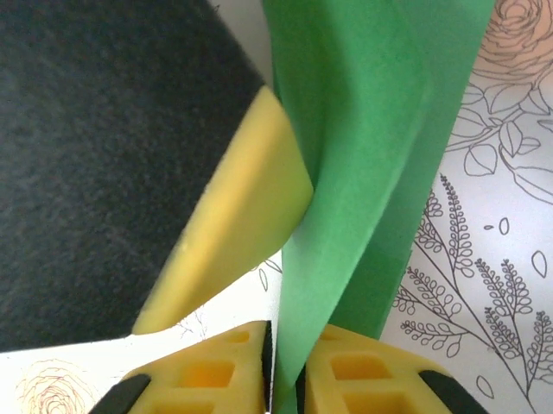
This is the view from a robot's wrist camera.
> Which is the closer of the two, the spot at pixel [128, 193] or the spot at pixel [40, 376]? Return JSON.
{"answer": "spot at pixel [128, 193]"}
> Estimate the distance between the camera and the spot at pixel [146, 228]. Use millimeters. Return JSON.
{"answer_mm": 38}
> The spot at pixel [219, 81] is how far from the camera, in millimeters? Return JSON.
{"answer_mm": 34}
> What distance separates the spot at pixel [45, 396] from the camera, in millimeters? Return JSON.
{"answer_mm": 120}
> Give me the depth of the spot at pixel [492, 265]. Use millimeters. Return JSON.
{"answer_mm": 92}
